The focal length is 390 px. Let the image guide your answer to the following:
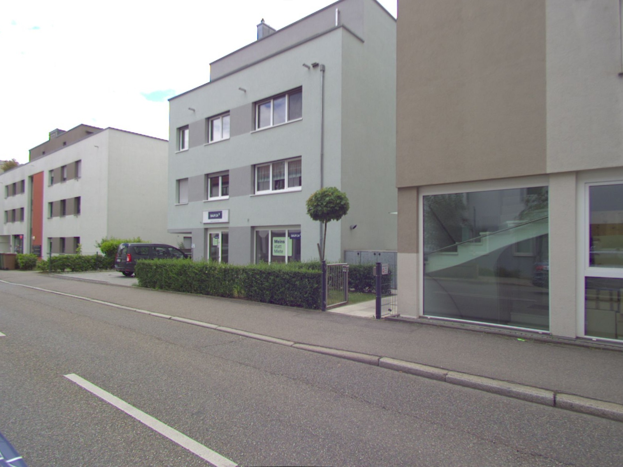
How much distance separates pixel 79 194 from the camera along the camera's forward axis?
2894cm

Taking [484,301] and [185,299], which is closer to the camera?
[484,301]

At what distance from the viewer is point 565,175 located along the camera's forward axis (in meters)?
6.26

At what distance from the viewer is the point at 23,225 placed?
37.7 meters

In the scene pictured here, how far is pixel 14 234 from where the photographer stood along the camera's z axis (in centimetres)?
3940

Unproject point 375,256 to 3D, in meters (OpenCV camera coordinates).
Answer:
(2.17, 0.75, 13.31)

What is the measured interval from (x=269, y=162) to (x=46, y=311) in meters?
9.87

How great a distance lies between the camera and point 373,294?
1126 cm

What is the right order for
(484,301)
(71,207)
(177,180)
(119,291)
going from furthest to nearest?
1. (71,207)
2. (177,180)
3. (119,291)
4. (484,301)

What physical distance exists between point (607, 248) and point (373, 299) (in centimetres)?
526

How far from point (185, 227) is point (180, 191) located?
2.13 m

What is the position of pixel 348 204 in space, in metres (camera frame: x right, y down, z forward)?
(1.00, -0.76, 10.53)

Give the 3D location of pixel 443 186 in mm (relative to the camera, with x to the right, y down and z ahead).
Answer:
(2498, -864, 7515)

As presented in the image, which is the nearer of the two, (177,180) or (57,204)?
(177,180)

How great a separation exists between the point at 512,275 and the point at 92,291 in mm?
18492

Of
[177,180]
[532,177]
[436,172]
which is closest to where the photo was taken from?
[532,177]

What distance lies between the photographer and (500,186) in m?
6.93

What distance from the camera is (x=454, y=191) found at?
7387 millimetres

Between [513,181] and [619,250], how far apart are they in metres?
1.77

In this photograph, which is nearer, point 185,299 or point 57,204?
point 185,299

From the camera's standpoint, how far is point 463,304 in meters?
9.17

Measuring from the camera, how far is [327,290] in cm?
849

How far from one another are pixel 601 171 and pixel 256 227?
12.9 metres
